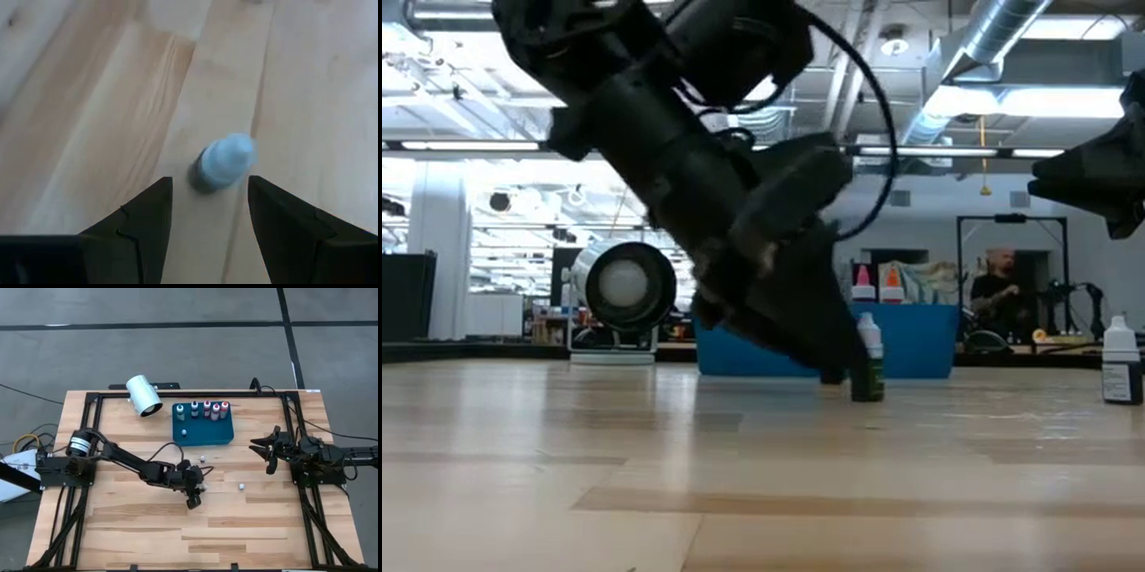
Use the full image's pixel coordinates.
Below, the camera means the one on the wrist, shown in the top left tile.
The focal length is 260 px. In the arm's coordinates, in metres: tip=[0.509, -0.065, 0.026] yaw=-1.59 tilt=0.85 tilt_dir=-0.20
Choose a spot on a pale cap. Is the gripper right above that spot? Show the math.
Pale cap: at (221, 163)
Where the gripper would land: (202, 200)
Error right in the image ≈ 0.003 m
Error up in the image ≈ 0.010 m
Image right, in the arm's axes = (cos(yaw), sin(yaw)) = (cos(-1.59), sin(-1.59)) = (-0.019, -1.000)
Image up, in the arm's axes = (-sin(yaw), cos(yaw)) = (1.000, -0.019)
Move = error right * image right + error up * image up = 0.003 * (-0.019, -1.000) + 0.010 * (1.000, -0.019) = (0.010, -0.003) m
Target = tip + move = (0.509, -0.065) + (0.010, -0.003) = (0.519, -0.068) m
Distance to move = sqrt(0.010^2 + (-0.003)^2) = 0.010 m
Lined up (within 0.02 m)? 0.010 < 0.02, so yes
